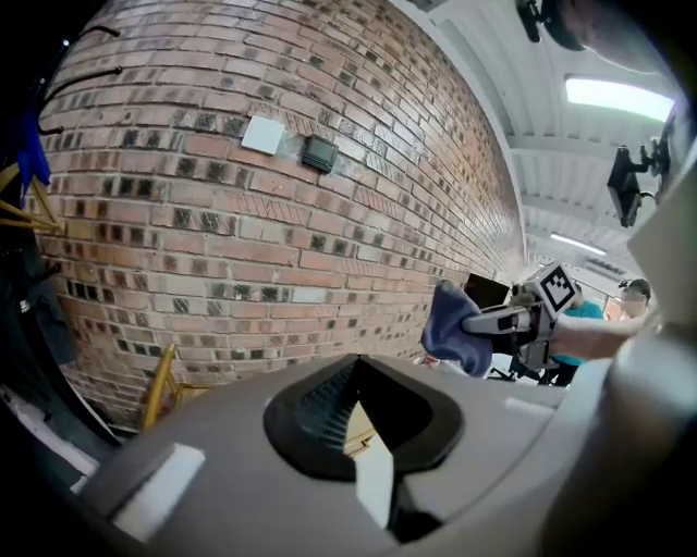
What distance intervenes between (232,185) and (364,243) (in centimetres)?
43.2

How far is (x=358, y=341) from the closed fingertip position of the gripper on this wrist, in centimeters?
69.6

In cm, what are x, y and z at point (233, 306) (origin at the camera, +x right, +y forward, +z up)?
(-34.6, 41.6, -8.4)

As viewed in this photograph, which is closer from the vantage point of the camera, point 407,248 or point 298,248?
point 298,248

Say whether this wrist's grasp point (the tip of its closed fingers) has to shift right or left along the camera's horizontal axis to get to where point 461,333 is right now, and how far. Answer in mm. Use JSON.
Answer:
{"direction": "right", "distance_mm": 164}

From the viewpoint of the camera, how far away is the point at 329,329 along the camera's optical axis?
634 mm

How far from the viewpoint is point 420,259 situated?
2.563ft

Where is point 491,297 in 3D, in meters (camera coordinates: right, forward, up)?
(1.091, 1.055, -0.157)

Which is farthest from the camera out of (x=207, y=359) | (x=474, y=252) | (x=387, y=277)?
(x=474, y=252)

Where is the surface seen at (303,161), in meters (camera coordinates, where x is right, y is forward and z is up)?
(-0.128, 0.370, 0.305)

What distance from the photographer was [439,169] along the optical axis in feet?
2.111

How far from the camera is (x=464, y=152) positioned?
70.2 cm

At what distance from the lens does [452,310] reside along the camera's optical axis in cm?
23.8

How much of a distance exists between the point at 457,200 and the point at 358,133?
702 mm

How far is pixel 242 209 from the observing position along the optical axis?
349 millimetres

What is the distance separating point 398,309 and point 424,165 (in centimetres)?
69.2

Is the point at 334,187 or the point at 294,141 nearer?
the point at 294,141

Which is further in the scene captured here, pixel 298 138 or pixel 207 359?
pixel 207 359

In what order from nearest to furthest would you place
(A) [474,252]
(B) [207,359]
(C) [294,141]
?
(C) [294,141], (B) [207,359], (A) [474,252]

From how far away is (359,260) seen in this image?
591mm

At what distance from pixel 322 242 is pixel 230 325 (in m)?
0.389

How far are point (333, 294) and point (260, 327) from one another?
0.274 meters

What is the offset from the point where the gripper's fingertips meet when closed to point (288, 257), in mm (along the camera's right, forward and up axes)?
(-193, 345, 112)

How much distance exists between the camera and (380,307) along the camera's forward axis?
2.452ft

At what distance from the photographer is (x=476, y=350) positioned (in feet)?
0.628

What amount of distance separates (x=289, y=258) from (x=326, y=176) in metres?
0.259

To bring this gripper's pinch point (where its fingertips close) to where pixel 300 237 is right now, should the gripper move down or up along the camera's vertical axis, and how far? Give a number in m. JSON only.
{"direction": "up", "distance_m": 0.168}
